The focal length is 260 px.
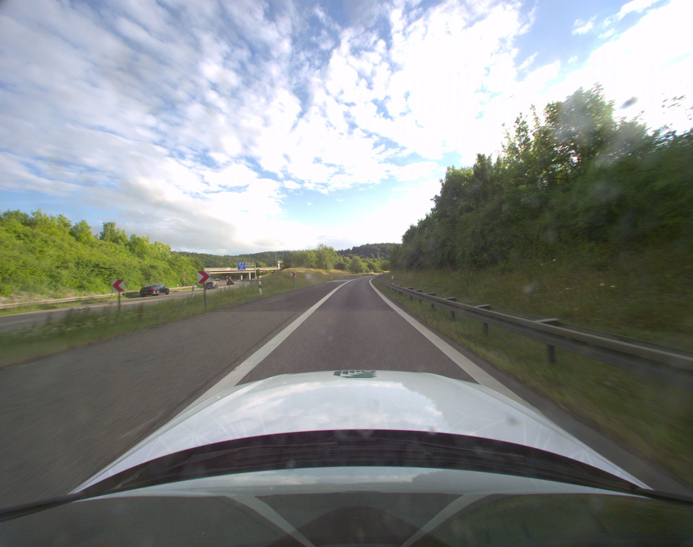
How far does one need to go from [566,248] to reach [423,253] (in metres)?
21.1

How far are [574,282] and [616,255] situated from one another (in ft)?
6.40

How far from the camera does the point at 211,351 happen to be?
5.25m

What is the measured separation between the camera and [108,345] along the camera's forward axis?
5739 millimetres

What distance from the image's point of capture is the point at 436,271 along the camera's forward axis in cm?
2489

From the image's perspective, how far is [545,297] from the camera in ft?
29.0

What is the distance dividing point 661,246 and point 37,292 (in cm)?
4523

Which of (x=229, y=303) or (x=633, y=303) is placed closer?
(x=633, y=303)

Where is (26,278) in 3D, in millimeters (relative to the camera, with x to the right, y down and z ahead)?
(-32416, 618, 25835)

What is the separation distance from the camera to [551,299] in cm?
867

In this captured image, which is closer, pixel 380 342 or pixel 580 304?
pixel 380 342

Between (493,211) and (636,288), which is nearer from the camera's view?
(636,288)

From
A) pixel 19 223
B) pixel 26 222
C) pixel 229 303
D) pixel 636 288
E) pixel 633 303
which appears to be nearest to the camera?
pixel 633 303

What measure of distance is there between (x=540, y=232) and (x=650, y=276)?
7.16 metres

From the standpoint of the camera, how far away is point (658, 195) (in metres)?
8.67

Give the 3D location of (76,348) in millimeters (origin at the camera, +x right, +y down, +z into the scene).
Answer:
(-5916, 1617, 5569)

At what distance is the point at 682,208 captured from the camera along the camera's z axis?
6.97 meters

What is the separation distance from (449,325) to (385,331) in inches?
71.3

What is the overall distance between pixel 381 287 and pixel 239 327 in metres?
19.4

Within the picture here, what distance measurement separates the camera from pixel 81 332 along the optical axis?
6.89 metres

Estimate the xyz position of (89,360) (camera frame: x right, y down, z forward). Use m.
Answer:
(-4.79, 1.60, 4.74)

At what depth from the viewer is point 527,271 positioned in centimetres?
1185

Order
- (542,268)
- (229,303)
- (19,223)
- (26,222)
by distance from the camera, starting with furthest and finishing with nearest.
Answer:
(26,222) > (19,223) > (229,303) > (542,268)
